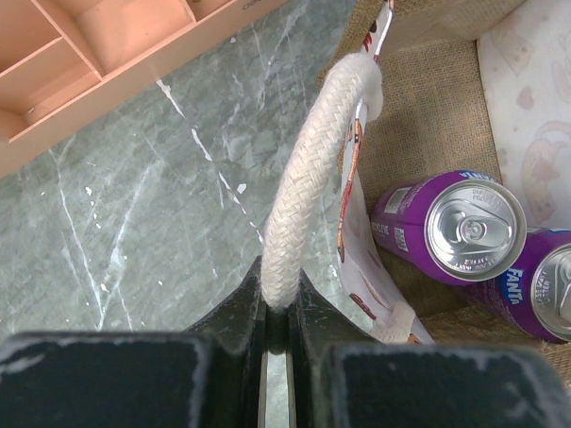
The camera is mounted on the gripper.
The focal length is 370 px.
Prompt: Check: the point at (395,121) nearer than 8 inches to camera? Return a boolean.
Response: False

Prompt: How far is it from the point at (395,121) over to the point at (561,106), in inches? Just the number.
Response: 4.3

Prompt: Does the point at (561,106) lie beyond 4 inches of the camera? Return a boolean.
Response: True

